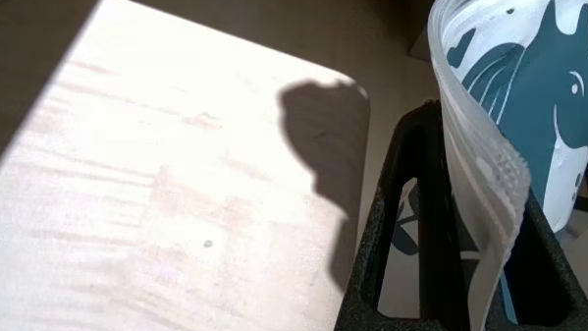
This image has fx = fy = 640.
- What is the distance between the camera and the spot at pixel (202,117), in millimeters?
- Maybe 423 mm.
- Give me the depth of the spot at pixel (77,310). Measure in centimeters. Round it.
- Around 33 cm.
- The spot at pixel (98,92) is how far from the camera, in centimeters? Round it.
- It's about 41 cm away.
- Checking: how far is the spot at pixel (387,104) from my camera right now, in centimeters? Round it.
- Roughly 166 cm.
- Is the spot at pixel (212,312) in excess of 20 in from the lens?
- no
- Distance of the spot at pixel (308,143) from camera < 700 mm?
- yes
